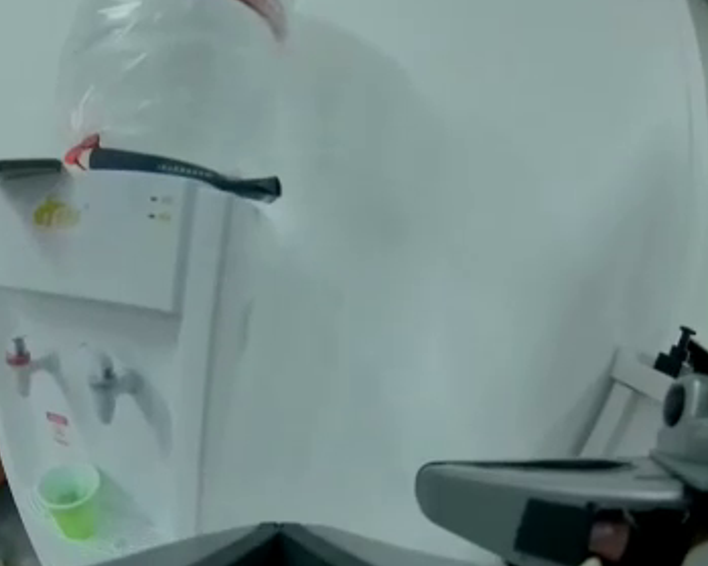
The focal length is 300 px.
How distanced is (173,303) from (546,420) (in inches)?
28.51

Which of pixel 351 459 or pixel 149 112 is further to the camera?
pixel 351 459

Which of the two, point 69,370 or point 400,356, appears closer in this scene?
point 69,370

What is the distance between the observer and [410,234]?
1.782ft

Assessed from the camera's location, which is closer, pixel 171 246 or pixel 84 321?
pixel 171 246

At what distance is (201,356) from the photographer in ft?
0.690

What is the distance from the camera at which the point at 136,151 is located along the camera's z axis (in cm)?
25.8

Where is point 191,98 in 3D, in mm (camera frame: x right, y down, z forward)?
(-148, -196, 277)

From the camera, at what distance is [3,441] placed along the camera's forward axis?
0.602ft

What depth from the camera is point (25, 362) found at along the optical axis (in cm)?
18.0

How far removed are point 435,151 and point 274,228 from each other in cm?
30.0

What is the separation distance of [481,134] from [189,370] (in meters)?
0.587

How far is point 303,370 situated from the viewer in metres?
0.535

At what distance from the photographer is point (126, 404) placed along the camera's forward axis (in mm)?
234

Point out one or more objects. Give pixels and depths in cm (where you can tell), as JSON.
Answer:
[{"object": "large clear bottle", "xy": [179, 39]}, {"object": "green cup", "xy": [65, 502], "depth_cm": 17.4}, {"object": "white water dispenser", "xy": [114, 331]}]

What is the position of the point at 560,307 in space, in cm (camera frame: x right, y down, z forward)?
(40.1, 2.6, 57.3)

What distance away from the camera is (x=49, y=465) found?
217 millimetres

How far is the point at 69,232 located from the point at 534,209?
2.176 feet
